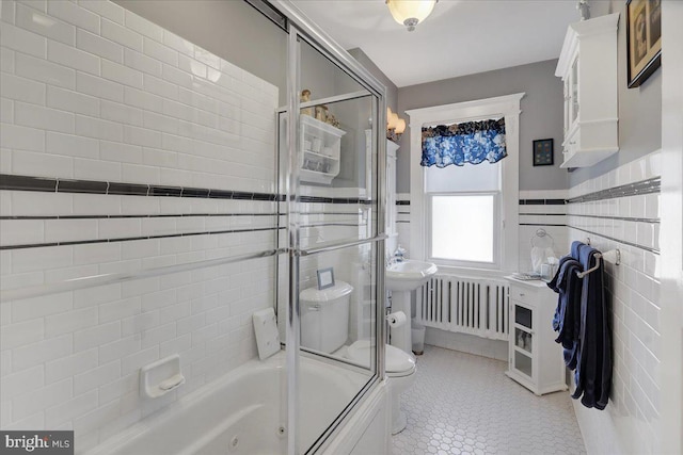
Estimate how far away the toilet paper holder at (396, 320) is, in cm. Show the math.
Edges: (387, 322), (406, 317)
True size ~ 15.6 cm
Size in the image = sqrt((406 - 387)**2 + (322 - 317)**2) = 20 px
Focal length ~ 340 px
Distance = focal length * true size / size in the image = 340 * 15.6 / 20 = 265.2 cm
